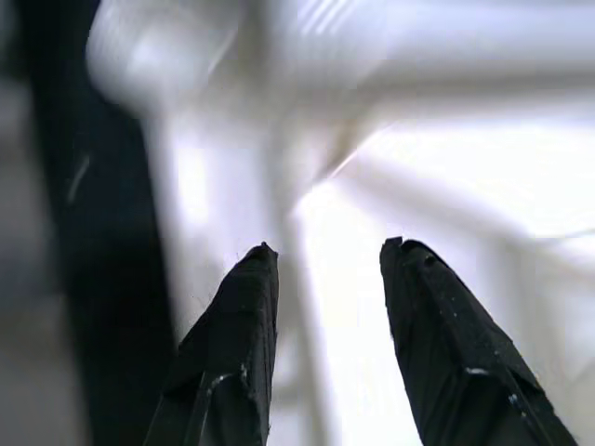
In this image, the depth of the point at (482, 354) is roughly 6.1 cm.
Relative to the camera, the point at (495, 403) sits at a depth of 6.0 cm.
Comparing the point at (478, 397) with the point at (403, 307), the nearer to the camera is the point at (478, 397).
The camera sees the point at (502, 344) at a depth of 6.6 cm.
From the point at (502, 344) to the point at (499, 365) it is 0.7 cm.
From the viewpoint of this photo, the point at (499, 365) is 6.0 cm away.
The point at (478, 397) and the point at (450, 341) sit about 0.9 cm from each other.
